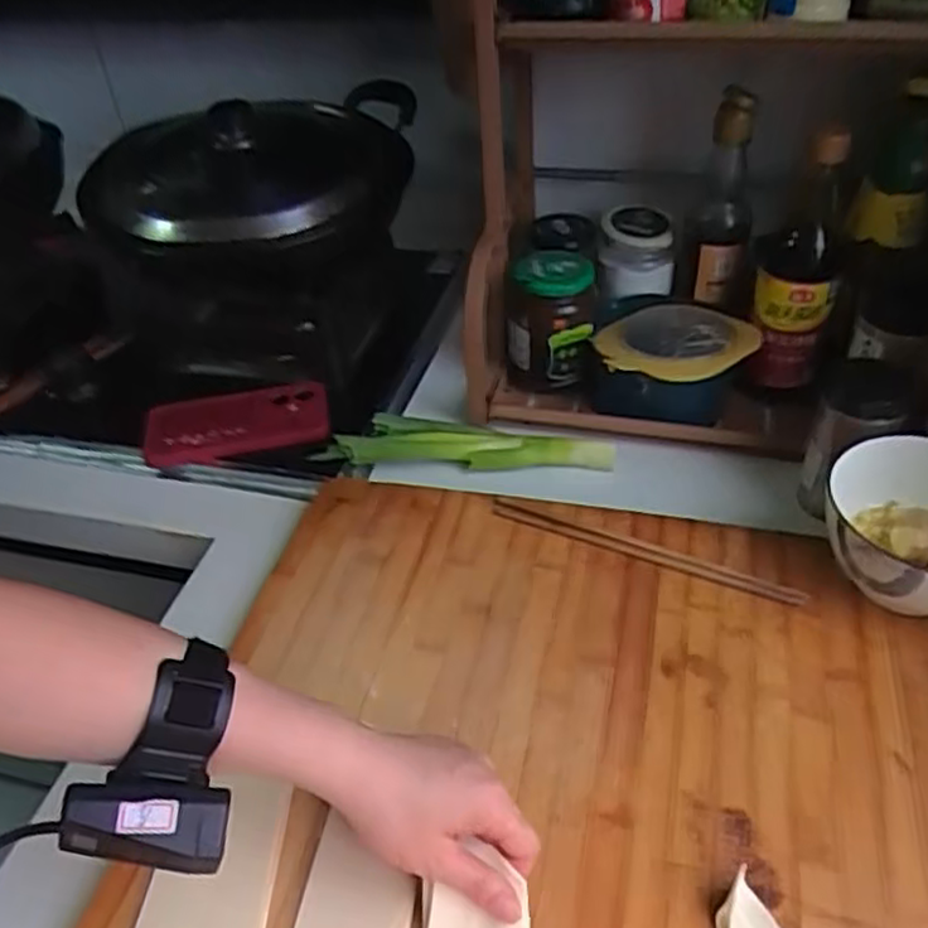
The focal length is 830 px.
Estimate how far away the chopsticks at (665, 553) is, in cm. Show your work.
Edges: (492, 503), (807, 601)
True size: about 24.1 cm
Apparent size = sqrt((807 - 492)^2 + (601 - 503)^2) = 330 px
Depth = focal length * true size / apparent size = 830 * 24.1 / 330 = 60.6 cm
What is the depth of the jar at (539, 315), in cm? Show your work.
Edges: (549, 250), (549, 389)
True size: about 12.6 cm
Apparent size = 389 - 250 = 139 px
Depth = focal length * true size / apparent size = 830 * 12.6 / 139 = 75.2 cm
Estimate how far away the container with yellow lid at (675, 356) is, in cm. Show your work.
Edges: (590, 343), (762, 343)
True size: about 15.4 cm
Apparent size = 762 - 590 = 172 px
Depth = focal length * true size / apparent size = 830 * 15.4 / 172 = 74.3 cm
